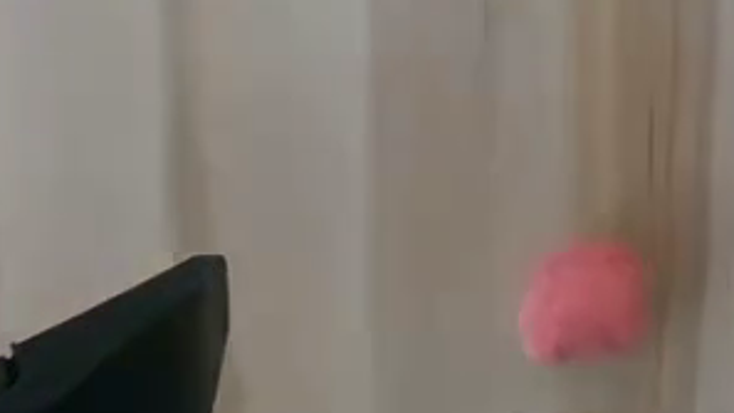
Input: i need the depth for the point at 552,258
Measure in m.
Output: 0.208 m
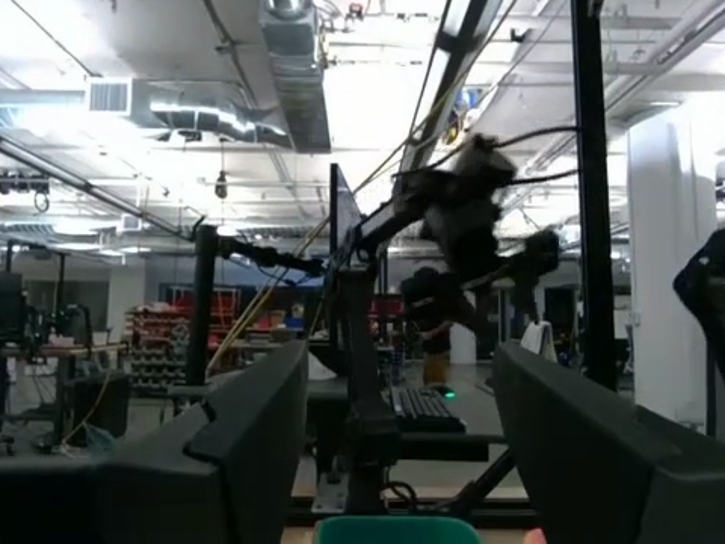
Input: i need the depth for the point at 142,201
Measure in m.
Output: 5.107 m
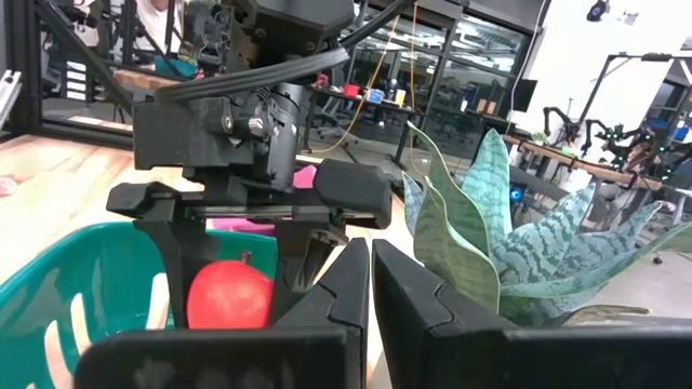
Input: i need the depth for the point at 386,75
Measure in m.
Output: 4.364 m
